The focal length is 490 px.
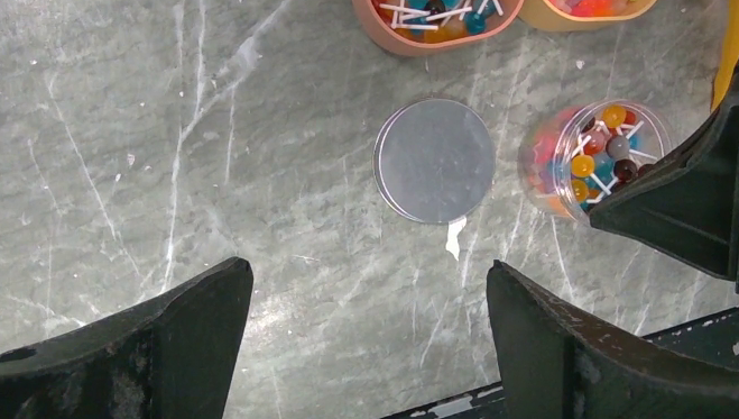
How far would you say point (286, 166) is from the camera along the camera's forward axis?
0.31 meters

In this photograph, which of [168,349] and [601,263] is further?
[601,263]

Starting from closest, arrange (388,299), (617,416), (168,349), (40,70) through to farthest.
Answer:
(617,416) < (168,349) < (40,70) < (388,299)

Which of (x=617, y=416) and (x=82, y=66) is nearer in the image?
(x=617, y=416)

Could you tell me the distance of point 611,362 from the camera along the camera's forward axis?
0.07m

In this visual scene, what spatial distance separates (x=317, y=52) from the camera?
30.7 centimetres

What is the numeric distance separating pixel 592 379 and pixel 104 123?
0.30 meters

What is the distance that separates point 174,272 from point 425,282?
0.17 m

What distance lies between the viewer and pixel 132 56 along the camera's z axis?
28.6 centimetres

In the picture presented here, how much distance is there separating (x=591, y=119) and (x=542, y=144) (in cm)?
3.5

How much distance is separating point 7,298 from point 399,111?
0.26m

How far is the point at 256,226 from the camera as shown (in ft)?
1.03

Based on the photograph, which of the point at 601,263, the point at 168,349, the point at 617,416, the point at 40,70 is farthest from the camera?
the point at 601,263

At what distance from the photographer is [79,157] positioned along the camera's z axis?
0.942ft

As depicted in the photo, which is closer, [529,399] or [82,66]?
[529,399]

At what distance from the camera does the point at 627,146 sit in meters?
0.30

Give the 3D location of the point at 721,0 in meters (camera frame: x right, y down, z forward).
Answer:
(0.274, -0.163, 0.364)

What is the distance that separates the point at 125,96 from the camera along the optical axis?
0.945ft

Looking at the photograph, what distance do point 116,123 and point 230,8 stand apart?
0.10 m

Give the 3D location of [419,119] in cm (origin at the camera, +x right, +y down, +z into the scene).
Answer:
(3.3, -5.9, 31.7)

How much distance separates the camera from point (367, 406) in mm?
345

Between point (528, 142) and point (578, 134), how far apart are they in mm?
52

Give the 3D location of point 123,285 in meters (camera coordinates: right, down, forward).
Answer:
(-0.151, 0.047, 0.301)
